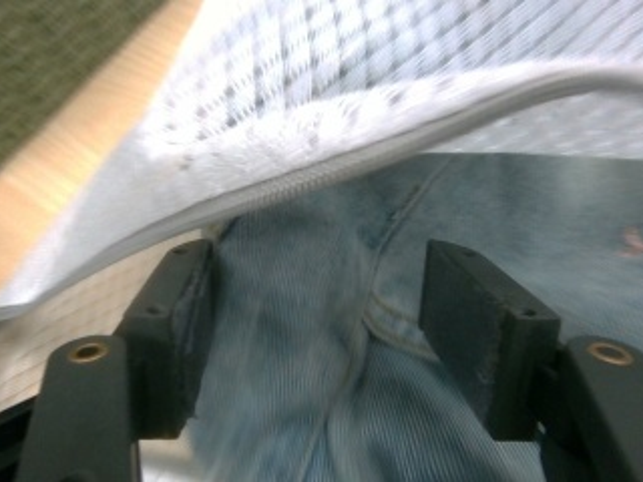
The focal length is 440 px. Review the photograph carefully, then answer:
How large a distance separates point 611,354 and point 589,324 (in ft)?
0.306

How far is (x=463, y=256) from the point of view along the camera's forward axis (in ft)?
0.303

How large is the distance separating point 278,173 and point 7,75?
0.196 m

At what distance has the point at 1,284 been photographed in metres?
0.186

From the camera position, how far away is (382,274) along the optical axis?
15.9 centimetres

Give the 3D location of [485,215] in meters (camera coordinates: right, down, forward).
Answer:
(0.063, -0.010, 0.177)

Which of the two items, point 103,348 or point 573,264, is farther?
point 573,264

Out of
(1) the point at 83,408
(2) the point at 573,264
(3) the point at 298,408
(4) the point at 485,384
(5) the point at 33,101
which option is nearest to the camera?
(1) the point at 83,408

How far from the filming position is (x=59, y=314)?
0.138 m

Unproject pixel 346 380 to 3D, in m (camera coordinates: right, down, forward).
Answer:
(0.007, 0.043, 0.137)

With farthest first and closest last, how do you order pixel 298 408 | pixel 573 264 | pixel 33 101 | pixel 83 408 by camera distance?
pixel 33 101 > pixel 573 264 > pixel 298 408 > pixel 83 408

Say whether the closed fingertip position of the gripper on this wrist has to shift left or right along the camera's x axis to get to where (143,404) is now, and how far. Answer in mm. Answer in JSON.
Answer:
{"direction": "left", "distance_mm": 26}

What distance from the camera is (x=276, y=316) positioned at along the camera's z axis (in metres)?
0.142

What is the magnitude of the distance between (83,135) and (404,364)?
0.678 ft

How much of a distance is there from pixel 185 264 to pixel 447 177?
12.3 centimetres

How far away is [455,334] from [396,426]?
50 millimetres

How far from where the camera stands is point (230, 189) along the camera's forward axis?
9.2 cm

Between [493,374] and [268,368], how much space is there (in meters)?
0.077

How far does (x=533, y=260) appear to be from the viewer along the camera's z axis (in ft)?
0.562

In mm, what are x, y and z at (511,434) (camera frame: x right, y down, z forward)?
(31, 32, 75)

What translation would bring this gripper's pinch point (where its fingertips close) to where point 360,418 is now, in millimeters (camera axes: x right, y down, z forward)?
(14, 45, 16)

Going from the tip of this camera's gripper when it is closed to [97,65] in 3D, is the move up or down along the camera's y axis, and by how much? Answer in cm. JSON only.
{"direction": "up", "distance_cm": 11.1}

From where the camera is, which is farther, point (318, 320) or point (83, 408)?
point (318, 320)

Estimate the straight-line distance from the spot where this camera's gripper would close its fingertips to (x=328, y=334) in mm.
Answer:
38

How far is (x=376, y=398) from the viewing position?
0.131 metres

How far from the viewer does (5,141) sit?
215mm

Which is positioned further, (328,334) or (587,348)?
(328,334)
